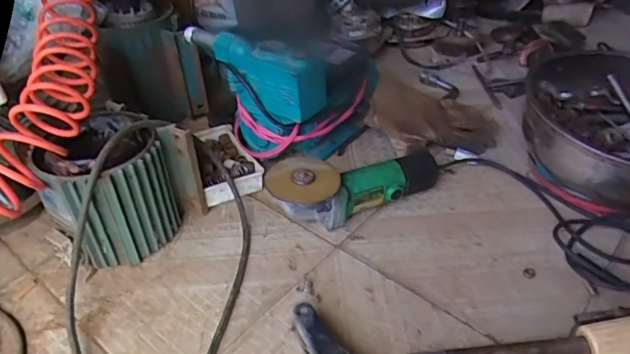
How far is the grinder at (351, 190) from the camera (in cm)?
68.6
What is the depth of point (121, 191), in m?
0.593
